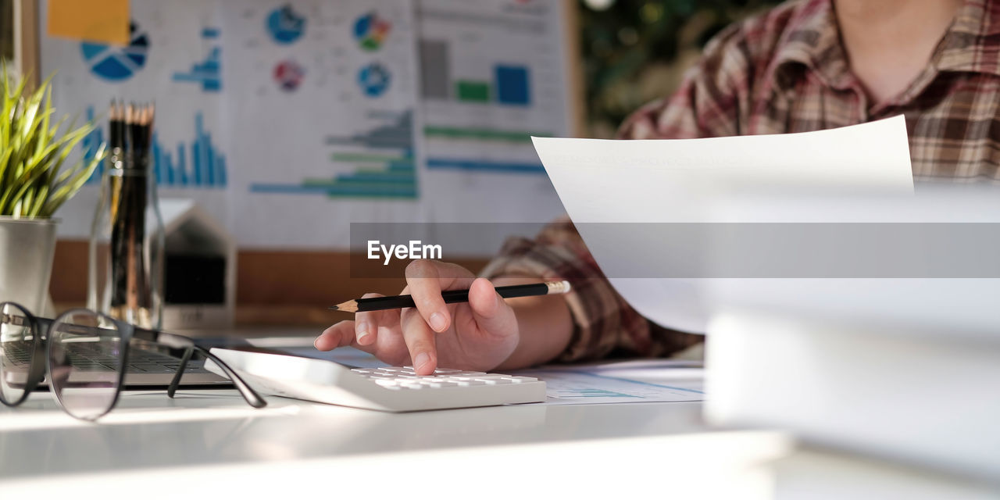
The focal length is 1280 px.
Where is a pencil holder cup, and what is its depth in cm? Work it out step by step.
Position in the image: (127, 244)
Opposite edges: (127, 154), (129, 322)
Span in the image = √((129 − 127)² + (322 − 154)²) = 168 px
Real span ≈ 16.0 cm
Distance = focal length × real span ÷ span in the image = 1280 × 16.0 ÷ 168 = 121.9 cm
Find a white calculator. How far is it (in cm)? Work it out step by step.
Position in the image: (373, 383)
Opposite edges: (205, 368), (544, 398)
Span in the image = √((544 − 205)² + (398 − 368)²) = 340 px
Real span ≈ 20.3 cm
Distance = focal length × real span ÷ span in the image = 1280 × 20.3 ÷ 340 = 76.4 cm
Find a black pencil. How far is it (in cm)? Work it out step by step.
Position in the image: (452, 297)
Opposite edges: (330, 307), (568, 285)
Span in the image = √((568 − 330)² + (307 − 285)²) = 239 px
Real span ≈ 16.2 cm
Distance = focal length × real span ÷ span in the image = 1280 × 16.2 ÷ 239 = 86.8 cm
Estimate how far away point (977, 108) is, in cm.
115.5
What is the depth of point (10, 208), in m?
1.021
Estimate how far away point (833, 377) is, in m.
0.658
